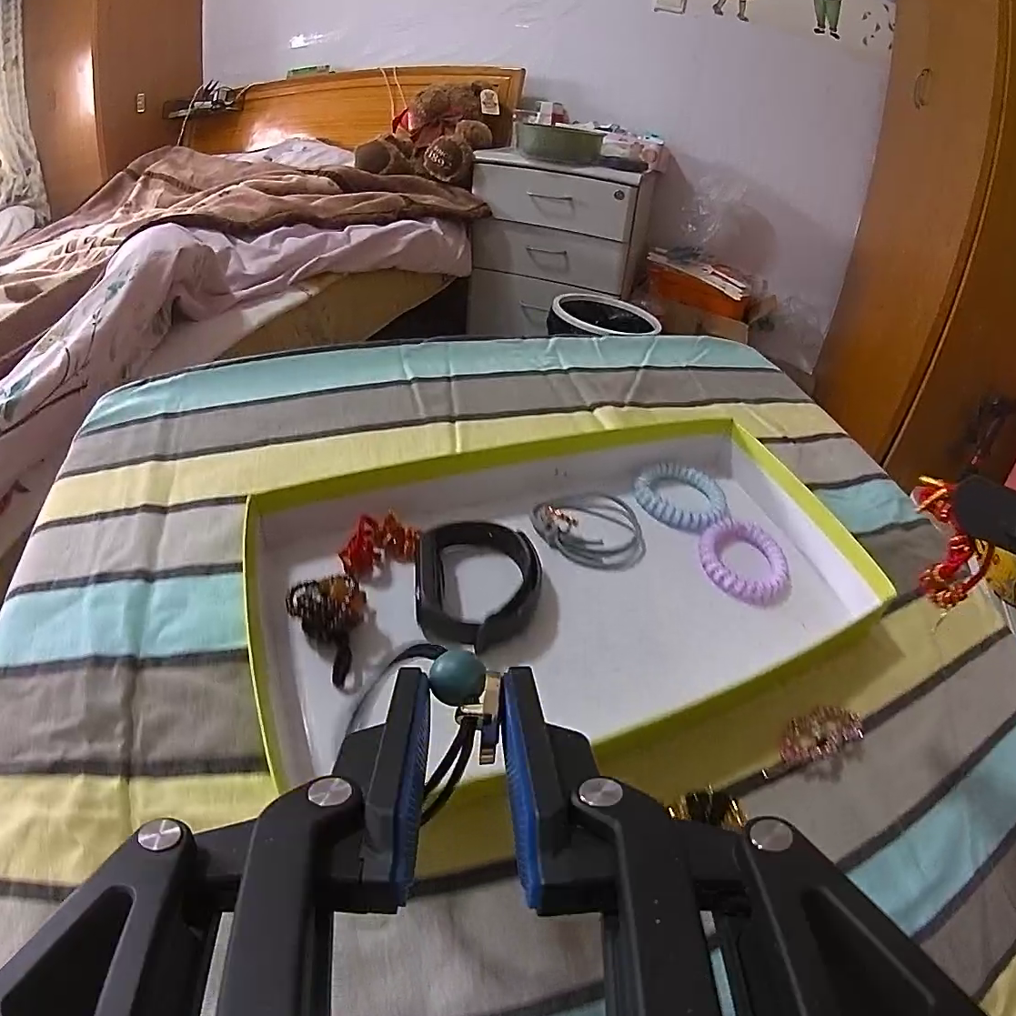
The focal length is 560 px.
Query: If x increases rightward in the image, is the image x of the black wristband minus the image x of the pink-gold brooch negative or positive?
Result: negative
Query: After swapping the positions of the pink-gold brooch and the red-gold charm in an editor, which side of the pink-gold brooch is the red-gold charm on, right or left?
Result: right
Query: Would the teal bead seen at column 459, row 677 need a longer hook than the red-gold charm to pull it in to the camera?
Result: no
